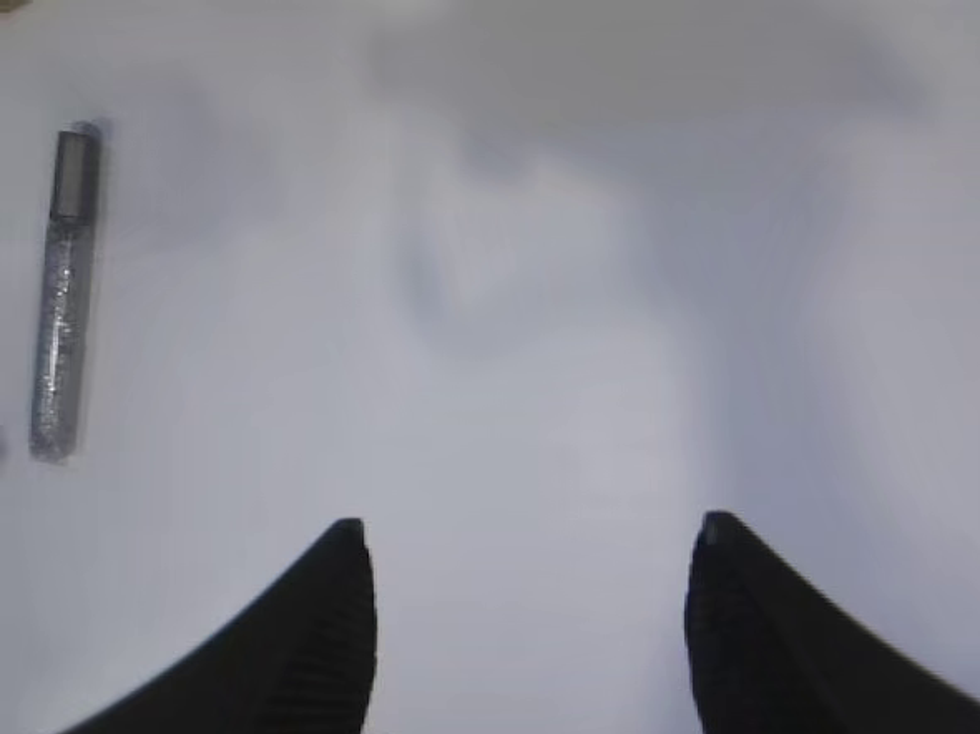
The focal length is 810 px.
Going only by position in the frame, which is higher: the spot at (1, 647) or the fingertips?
the fingertips
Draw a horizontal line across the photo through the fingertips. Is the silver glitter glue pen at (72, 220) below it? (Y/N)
N
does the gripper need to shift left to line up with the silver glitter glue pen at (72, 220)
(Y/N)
Y
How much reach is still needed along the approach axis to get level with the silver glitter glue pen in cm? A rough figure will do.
21 centimetres
